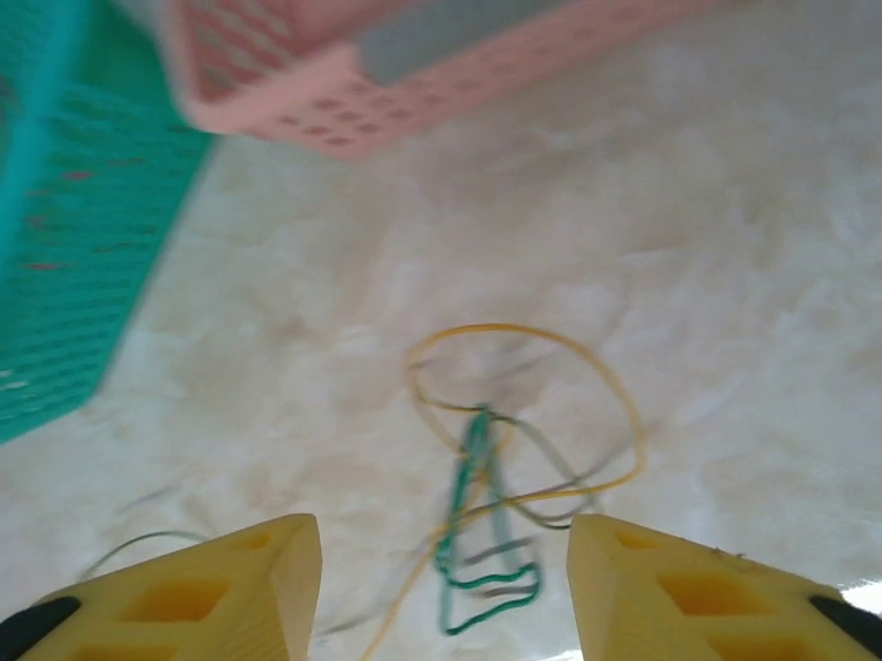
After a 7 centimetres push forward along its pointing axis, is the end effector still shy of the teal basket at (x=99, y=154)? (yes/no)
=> yes
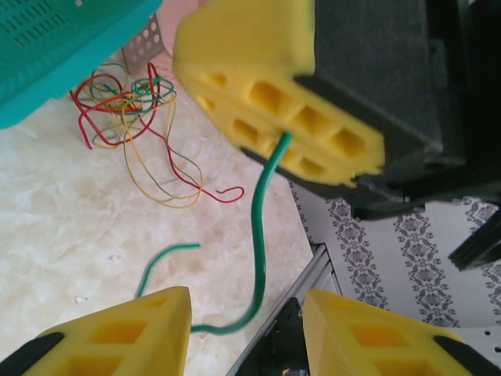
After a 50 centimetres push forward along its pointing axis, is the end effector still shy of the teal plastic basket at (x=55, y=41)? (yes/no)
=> no
